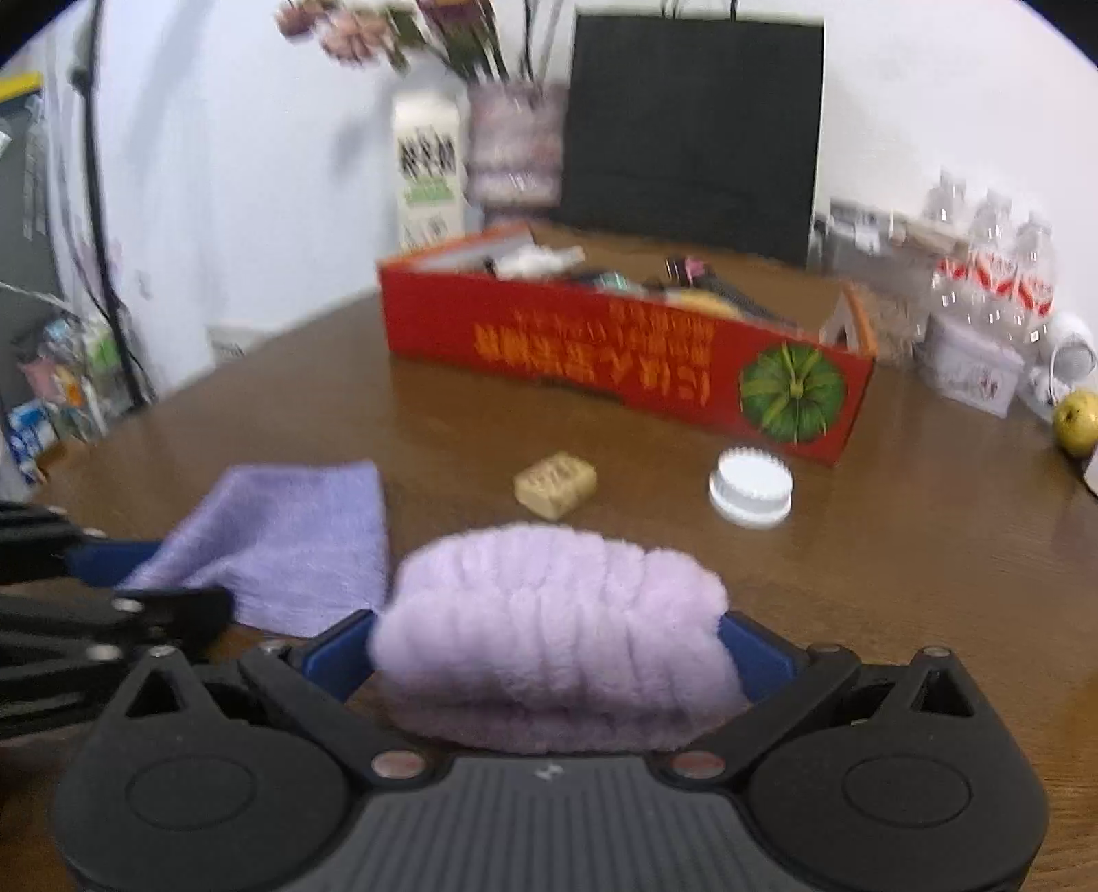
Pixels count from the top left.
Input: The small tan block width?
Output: 3 centimeters
